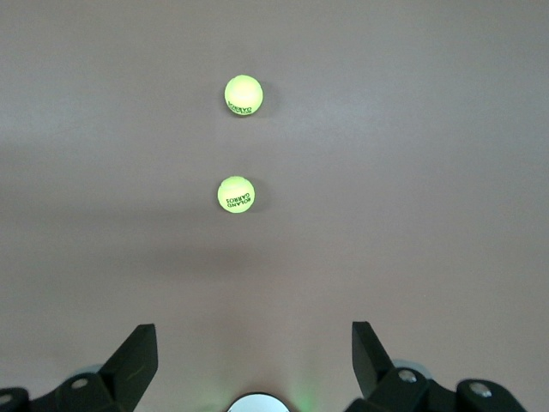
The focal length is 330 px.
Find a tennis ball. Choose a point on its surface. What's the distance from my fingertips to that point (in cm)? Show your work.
Where the fingertips would meet: at (254, 328), depth ≈ 16.4 cm
Tennis ball: at (235, 192), depth ≈ 58.7 cm
Forward = object depth − fingertip depth = 58.7 − 16.4 = 42.3 cm
Right of the fingertips ≈ -6.2 cm
Down from the fingertips ≈ -8.6 cm
Straight-line distance = √(forward² + right² + down²) = √(42.3² + (-6.2)² + (-8.6)²) = 43.6 cm
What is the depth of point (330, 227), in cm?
65.8
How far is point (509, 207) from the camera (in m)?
0.648
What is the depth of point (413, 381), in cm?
10.1
